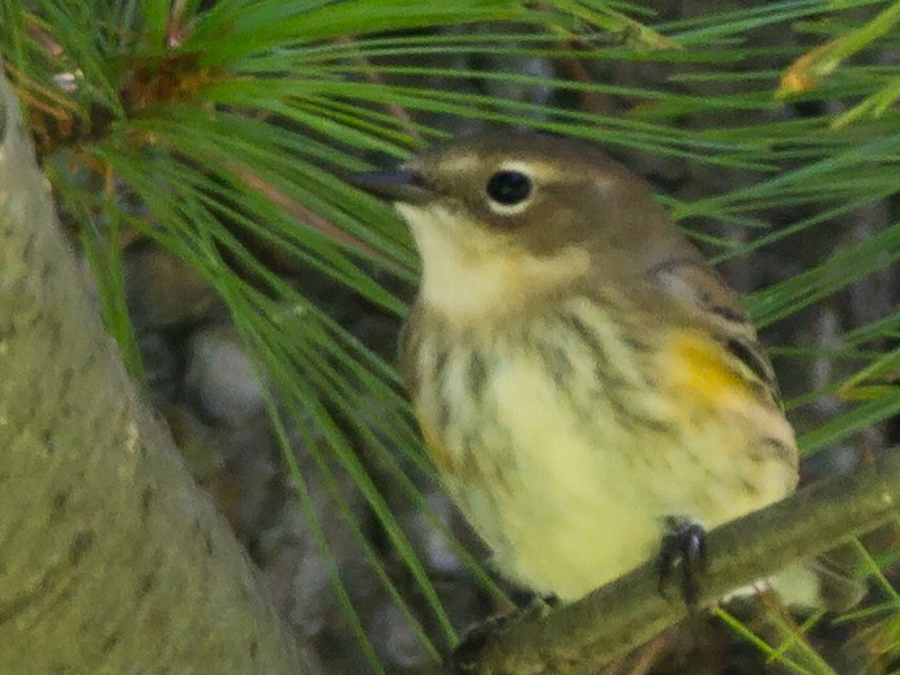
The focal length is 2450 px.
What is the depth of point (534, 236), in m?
0.39
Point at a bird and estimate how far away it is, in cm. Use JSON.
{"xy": [579, 365], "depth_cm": 36.5}
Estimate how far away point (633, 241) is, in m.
0.40
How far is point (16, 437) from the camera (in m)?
0.27
